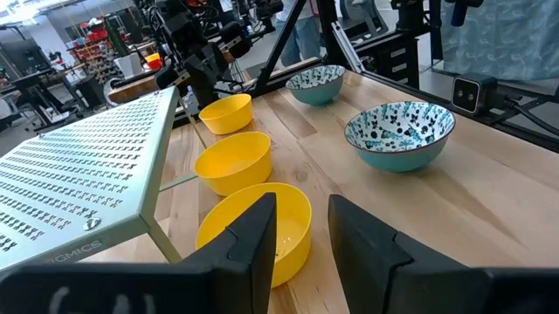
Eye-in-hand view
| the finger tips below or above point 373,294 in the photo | above |
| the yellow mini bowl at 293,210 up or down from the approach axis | down |
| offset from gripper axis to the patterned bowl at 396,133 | right: 15.1 cm; down: 4.5 cm |
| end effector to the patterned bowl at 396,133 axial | 28.8 cm |
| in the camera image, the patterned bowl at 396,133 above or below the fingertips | above |
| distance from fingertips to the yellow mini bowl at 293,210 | 21.9 cm |
